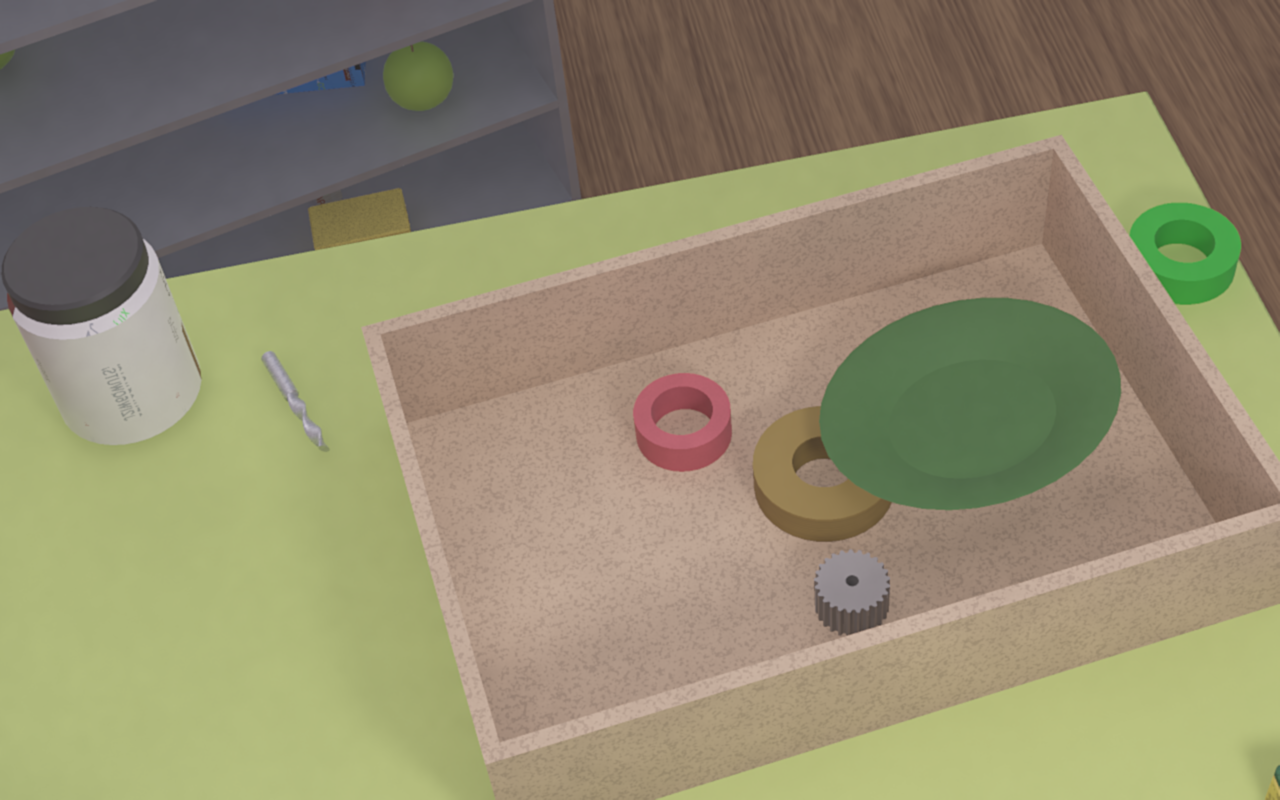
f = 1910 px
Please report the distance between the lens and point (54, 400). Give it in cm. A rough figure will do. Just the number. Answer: 101
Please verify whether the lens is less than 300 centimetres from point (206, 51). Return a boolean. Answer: true
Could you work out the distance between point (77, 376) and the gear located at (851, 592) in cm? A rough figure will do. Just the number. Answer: 40
